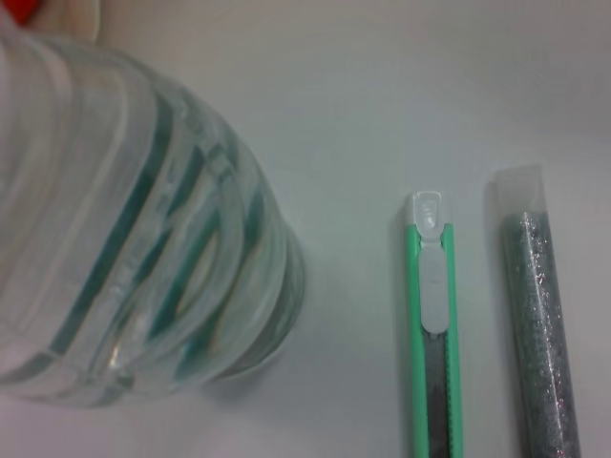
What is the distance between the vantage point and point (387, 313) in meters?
0.20

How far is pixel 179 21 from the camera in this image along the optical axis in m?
0.23

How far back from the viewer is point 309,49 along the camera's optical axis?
22.3cm

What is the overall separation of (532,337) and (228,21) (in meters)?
0.16

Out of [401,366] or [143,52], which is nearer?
[401,366]

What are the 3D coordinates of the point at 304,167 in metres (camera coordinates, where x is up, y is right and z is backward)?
(0.024, 0.002, -0.215)

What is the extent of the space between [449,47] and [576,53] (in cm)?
4.5

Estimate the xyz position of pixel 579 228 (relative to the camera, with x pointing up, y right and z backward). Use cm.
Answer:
(0.1, 9.6, -20.1)

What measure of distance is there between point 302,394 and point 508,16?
157mm

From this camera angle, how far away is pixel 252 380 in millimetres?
203

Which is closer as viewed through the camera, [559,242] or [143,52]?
[559,242]

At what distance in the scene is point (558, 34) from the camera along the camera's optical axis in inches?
8.42

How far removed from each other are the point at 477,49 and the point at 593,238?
0.260 ft

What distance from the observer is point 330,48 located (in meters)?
0.22

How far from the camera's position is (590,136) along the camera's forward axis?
0.21 metres

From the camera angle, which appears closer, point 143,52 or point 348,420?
point 348,420

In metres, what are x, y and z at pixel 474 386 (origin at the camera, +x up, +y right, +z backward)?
(-0.052, 0.058, -0.195)

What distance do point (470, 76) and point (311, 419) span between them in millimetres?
135

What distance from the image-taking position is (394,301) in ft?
0.67

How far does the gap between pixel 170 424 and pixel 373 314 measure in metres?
0.08

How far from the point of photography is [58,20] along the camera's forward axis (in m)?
0.23
